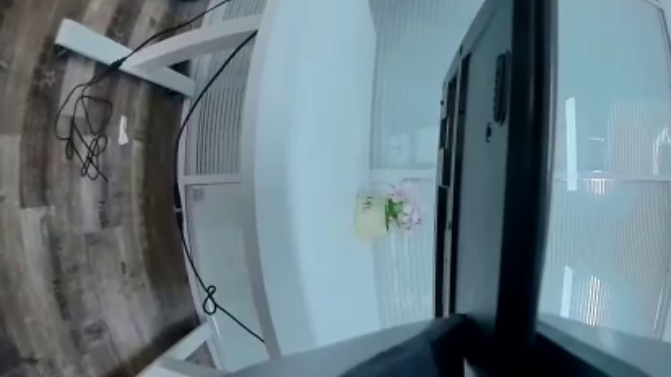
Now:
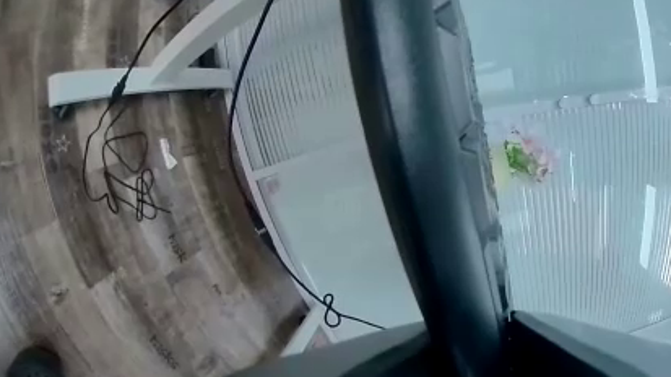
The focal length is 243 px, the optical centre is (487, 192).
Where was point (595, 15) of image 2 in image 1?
hidden
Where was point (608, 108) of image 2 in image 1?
hidden
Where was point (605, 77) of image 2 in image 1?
hidden
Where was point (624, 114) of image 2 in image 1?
hidden
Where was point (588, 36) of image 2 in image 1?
hidden
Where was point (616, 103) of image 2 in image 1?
hidden
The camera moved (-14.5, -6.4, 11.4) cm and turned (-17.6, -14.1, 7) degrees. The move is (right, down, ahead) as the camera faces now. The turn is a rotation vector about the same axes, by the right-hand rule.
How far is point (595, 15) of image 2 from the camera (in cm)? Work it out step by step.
In image 1: hidden, so can't triangulate
Estimated depth: about 58.8 cm
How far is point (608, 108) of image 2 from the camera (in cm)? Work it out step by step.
In image 1: hidden, so can't triangulate
Estimated depth: about 68.1 cm
